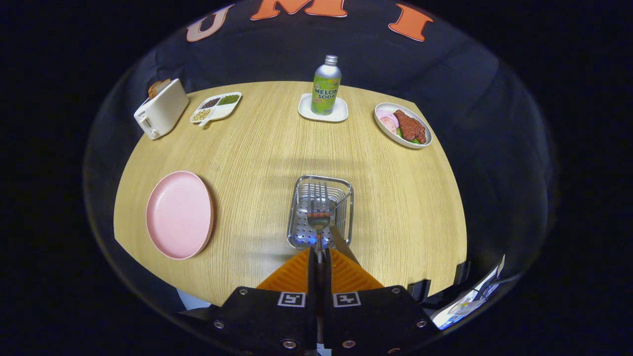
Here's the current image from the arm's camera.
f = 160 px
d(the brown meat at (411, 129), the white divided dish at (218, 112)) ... 22 inches
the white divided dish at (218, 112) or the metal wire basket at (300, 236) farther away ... the white divided dish
